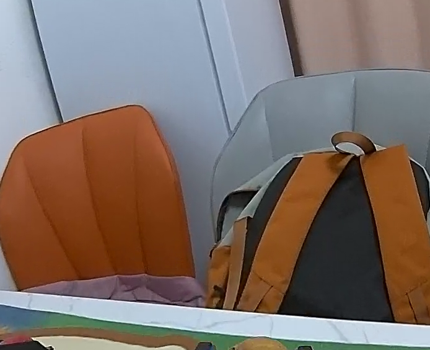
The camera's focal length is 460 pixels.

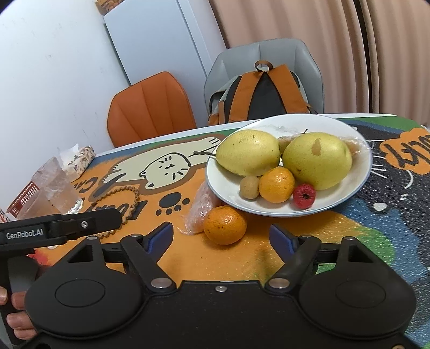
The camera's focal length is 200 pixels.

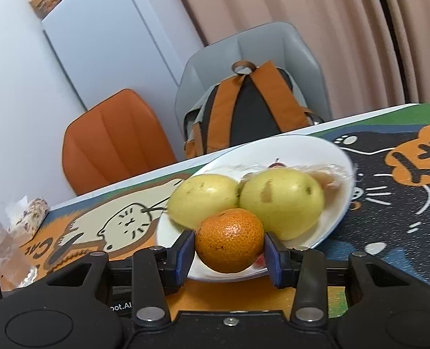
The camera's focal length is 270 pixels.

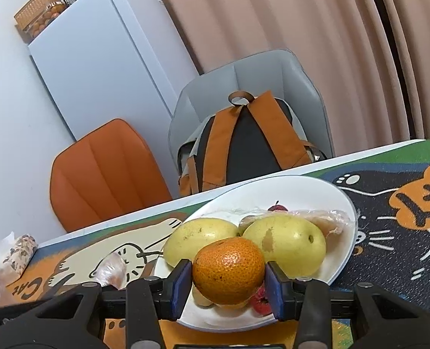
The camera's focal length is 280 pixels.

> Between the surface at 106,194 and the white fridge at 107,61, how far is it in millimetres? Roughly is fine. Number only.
532
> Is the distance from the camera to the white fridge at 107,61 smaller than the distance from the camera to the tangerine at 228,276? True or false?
False
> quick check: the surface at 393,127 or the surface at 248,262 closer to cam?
surface at 248,262
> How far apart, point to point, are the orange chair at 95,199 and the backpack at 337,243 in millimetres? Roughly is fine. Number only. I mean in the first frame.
666
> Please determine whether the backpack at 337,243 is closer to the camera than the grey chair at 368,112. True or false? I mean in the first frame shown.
True
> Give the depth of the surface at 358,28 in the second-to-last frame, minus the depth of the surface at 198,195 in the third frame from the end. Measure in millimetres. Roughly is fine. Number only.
839
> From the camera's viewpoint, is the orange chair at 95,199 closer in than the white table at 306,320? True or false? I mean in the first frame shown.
False
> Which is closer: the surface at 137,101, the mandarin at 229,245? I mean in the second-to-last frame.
mandarin at 229,245
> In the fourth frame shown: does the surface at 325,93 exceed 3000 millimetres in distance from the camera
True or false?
False
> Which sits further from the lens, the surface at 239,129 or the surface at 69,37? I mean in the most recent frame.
surface at 69,37
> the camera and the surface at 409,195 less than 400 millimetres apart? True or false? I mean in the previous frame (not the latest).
True
